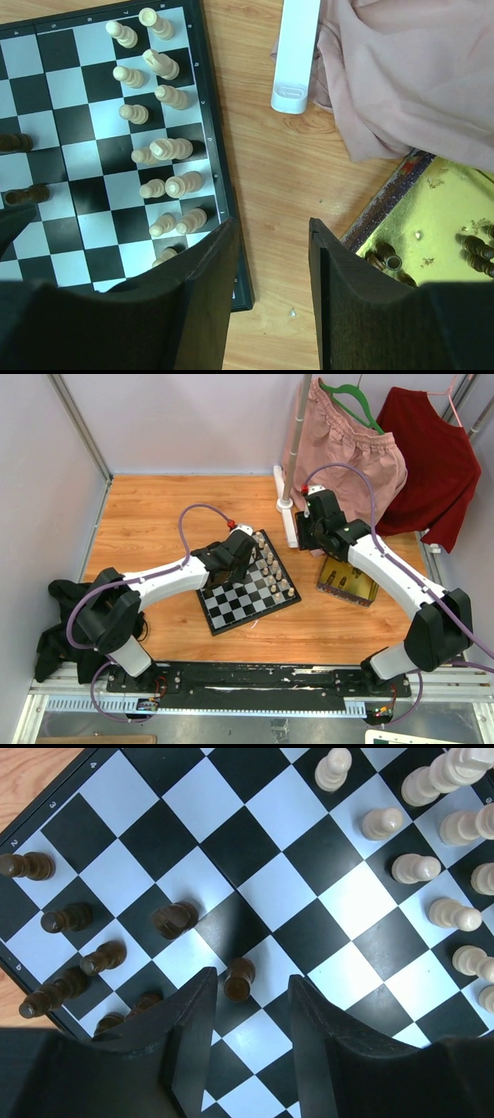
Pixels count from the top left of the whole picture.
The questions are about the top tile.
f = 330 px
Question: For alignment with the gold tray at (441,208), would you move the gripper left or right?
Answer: Right, as far as I can tell.

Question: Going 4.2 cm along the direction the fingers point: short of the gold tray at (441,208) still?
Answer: yes

